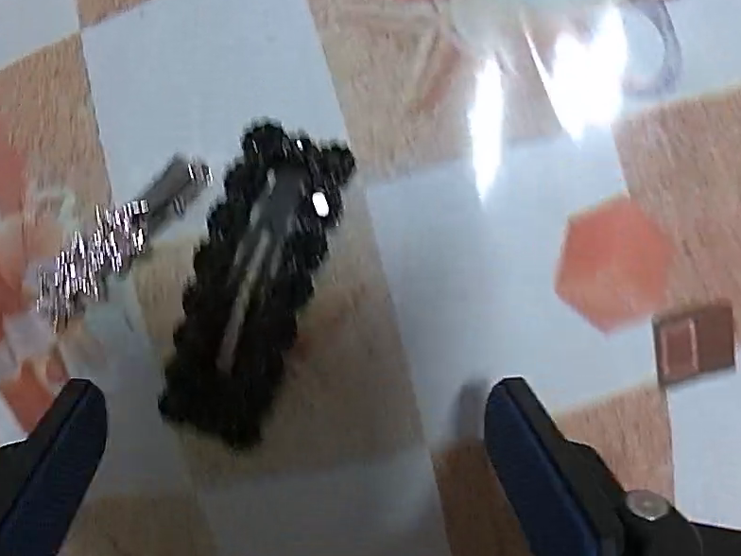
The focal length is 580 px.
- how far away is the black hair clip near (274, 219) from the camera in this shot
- It's 13.5 centimeters away.
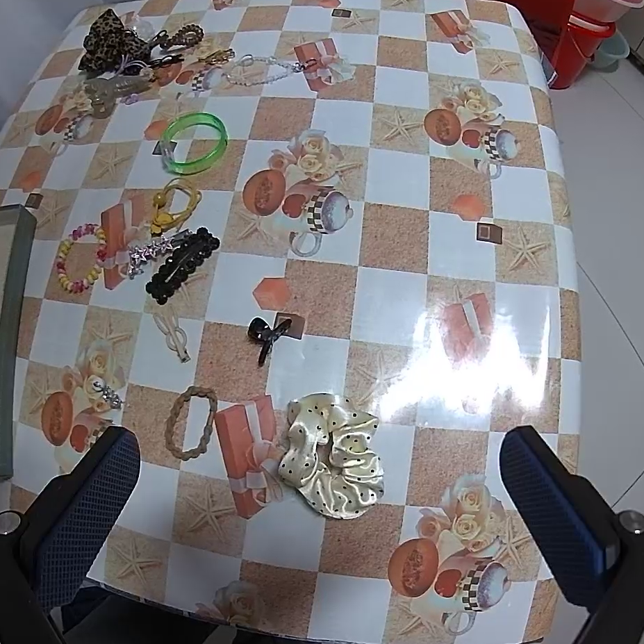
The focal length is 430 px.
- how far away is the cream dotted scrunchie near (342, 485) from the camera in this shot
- It's 30.7 centimeters away.
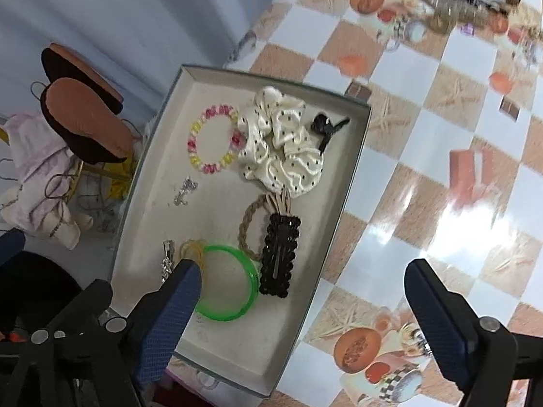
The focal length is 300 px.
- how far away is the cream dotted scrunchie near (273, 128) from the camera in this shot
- It's 25.9 centimeters away.
